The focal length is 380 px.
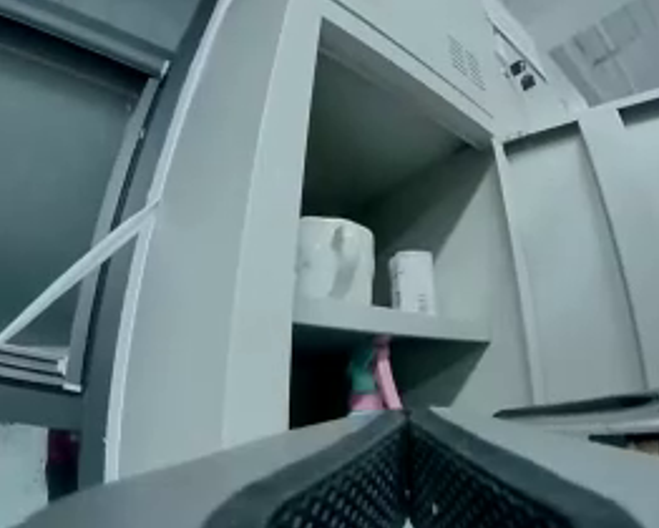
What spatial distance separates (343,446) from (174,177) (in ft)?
1.611

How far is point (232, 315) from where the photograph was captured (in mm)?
174

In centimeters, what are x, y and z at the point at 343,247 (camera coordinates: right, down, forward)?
(1.1, -1.3, 30.5)

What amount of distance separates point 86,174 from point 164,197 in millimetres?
501

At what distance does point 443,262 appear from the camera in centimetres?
45.2

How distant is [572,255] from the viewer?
0.324 m

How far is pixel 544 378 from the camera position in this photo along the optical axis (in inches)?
12.45

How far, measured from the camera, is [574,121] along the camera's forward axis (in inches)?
13.30

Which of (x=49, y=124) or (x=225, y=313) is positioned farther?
(x=49, y=124)

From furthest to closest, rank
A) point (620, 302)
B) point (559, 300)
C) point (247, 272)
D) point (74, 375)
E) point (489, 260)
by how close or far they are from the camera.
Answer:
point (74, 375) > point (489, 260) > point (559, 300) > point (620, 302) > point (247, 272)

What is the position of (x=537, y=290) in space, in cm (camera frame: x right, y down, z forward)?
(20.4, 3.0, 34.2)

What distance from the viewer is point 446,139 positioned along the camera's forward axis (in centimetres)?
42.0

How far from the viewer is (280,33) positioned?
23.8 centimetres

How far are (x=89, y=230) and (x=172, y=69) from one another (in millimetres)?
478

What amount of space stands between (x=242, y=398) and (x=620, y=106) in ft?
1.433

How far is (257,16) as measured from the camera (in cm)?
34.1

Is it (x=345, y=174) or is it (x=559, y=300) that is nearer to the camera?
(x=559, y=300)

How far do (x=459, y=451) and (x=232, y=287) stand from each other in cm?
12.8

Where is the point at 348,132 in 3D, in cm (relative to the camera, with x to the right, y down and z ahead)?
(1.9, -14.8, 41.0)

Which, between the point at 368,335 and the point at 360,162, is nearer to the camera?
the point at 368,335

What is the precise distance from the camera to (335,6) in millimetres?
285

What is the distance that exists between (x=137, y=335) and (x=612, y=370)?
51.8cm

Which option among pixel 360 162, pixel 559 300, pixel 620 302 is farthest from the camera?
pixel 360 162
